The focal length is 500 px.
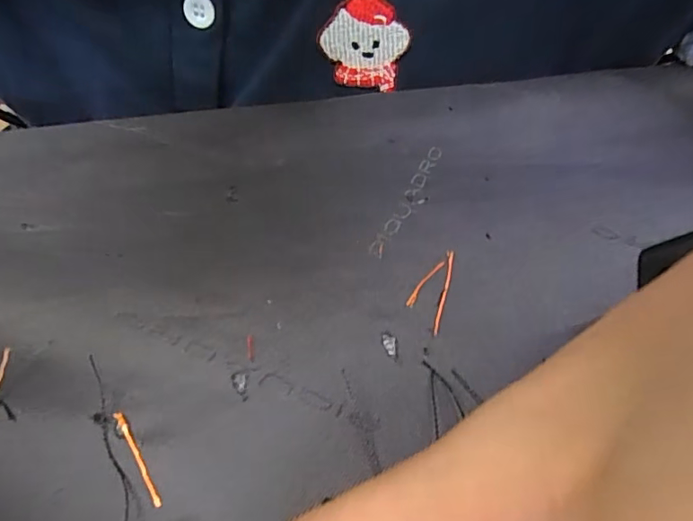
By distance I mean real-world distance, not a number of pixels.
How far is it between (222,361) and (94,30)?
0.160m

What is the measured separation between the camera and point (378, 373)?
0.107m

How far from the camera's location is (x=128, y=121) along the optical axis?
15.3cm

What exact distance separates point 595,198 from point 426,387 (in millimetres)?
87

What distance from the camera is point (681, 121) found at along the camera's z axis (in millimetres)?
180

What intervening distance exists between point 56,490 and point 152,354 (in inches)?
1.13

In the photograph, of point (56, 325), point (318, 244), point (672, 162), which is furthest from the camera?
point (672, 162)

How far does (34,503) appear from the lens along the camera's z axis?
0.281 ft

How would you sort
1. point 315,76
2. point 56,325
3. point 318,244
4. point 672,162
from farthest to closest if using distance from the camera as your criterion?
1. point 315,76
2. point 672,162
3. point 318,244
4. point 56,325

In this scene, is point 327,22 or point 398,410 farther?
point 327,22

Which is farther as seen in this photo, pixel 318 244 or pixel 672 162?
pixel 672 162

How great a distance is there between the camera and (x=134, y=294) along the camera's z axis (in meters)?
0.114

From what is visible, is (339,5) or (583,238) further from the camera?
(339,5)

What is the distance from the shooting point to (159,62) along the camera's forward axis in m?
0.208

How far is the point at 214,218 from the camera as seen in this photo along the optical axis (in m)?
0.132

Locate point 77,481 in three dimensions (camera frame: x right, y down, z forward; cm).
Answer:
(-4.7, 3.9, 8.8)

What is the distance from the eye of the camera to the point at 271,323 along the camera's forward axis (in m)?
0.112

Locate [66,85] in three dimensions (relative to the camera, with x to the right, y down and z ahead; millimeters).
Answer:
(-112, -70, 201)

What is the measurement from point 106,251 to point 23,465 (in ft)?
0.164

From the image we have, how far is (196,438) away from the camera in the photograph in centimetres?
9.4

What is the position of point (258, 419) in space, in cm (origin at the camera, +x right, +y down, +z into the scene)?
(-1.7, 3.1, 9.8)

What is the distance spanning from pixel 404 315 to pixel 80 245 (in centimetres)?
8.0

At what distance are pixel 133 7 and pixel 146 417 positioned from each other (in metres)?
0.168
